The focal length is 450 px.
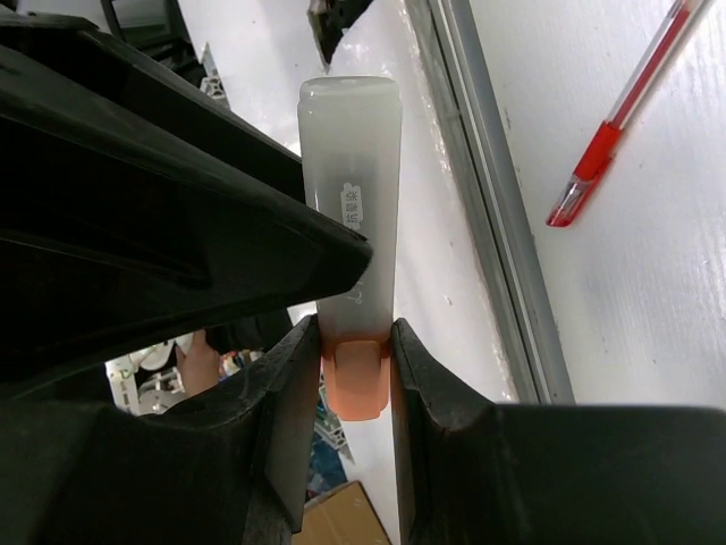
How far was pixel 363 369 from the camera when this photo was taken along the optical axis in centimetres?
14.1

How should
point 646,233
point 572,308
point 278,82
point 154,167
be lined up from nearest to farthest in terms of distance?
1. point 154,167
2. point 646,233
3. point 572,308
4. point 278,82

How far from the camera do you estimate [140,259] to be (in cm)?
8.5

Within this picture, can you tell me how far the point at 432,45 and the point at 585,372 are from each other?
23.8 centimetres

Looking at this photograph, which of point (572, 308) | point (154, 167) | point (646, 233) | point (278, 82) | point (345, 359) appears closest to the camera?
point (154, 167)

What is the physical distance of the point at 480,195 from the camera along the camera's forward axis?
0.312m

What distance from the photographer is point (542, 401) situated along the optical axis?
0.326 metres

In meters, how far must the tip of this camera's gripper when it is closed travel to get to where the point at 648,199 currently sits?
0.159

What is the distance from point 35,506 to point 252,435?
0.037 meters

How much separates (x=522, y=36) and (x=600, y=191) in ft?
0.307

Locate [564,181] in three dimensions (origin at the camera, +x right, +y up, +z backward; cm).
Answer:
(10.7, 4.9, -24.7)

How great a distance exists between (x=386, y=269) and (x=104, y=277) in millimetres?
68

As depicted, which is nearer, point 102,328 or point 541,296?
point 102,328

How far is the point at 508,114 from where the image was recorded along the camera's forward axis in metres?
0.264

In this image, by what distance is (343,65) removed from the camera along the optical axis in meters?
0.394

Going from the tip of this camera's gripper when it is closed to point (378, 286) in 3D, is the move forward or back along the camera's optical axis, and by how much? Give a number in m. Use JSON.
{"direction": "back", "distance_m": 0.024}

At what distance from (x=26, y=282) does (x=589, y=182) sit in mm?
234

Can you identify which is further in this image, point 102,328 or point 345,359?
point 345,359

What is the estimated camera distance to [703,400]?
0.220 metres

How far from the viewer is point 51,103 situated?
0.205 feet

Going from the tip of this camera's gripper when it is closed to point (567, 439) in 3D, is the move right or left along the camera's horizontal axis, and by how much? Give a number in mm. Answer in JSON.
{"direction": "right", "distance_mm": 20}

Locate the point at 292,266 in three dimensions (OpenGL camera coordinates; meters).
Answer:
(-0.017, 0.001, -0.094)

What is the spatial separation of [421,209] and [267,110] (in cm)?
33.5

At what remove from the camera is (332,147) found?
0.101m

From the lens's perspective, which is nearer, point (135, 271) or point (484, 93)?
point (135, 271)

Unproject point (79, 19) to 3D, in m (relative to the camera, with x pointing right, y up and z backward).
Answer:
(-0.071, 0.060, -0.106)

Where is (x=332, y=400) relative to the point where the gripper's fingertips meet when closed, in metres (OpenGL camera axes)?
(-0.008, -0.026, -0.003)
